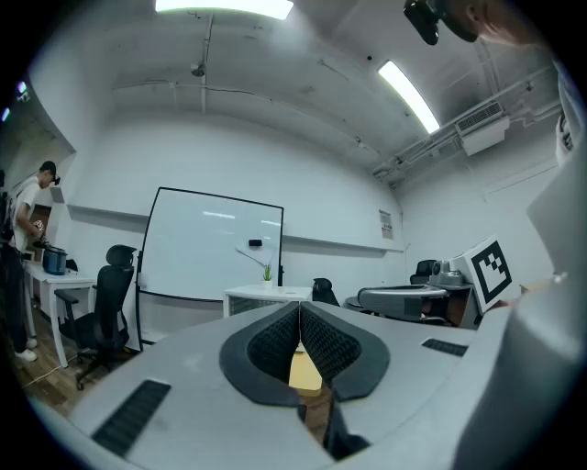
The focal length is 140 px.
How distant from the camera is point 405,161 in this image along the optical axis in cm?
203.9

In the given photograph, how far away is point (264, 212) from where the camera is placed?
125.7cm

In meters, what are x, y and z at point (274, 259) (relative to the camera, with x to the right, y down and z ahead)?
(-0.187, 0.219, 1.205)

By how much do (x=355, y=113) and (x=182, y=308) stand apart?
3.26 metres

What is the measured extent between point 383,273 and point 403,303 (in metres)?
2.64

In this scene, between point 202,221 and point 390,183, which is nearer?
point 202,221

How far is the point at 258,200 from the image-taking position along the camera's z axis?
1.43 m

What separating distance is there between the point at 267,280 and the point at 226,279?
0.51 metres

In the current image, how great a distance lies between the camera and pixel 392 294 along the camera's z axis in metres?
0.13

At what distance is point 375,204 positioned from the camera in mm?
2355

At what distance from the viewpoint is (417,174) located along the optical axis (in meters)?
2.30

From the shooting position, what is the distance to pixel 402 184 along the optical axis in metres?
2.71

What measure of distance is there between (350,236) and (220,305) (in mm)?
1798

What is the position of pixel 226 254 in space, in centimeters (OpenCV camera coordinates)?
(-56.3, 16.3, 104.3)

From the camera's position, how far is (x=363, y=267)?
203.2cm

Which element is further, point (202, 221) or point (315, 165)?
point (315, 165)

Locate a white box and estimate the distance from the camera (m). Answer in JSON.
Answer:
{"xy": [266, 294], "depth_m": 0.589}
